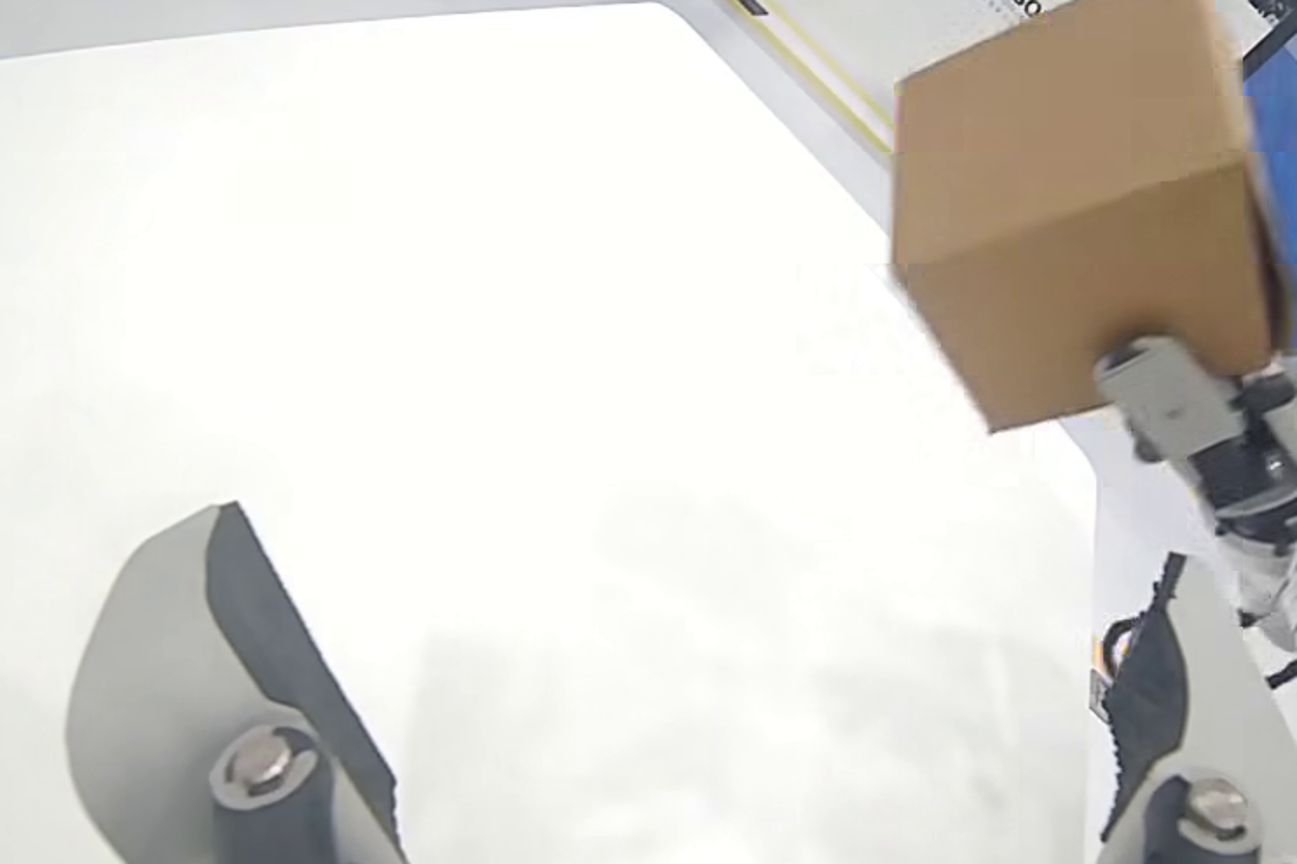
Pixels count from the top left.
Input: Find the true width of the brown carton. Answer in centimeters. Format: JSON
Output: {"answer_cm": 8.3}
